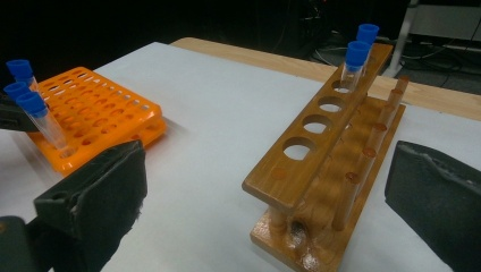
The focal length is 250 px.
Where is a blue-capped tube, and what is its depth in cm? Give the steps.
Position in the image: (357, 48)
Edges: (347, 92), (359, 42)
Span in pixels = sqrt((359 - 347)**2 + (92 - 42)**2) = 51 px
Actual span ~ 4.1 cm
Distance = focal length * actual span / span in pixels = 250 * 4.1 / 51 = 20.1 cm
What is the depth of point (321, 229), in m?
0.20
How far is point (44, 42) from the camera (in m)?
0.88
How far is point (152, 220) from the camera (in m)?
0.24
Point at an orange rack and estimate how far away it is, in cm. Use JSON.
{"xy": [106, 116], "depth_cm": 29.6}
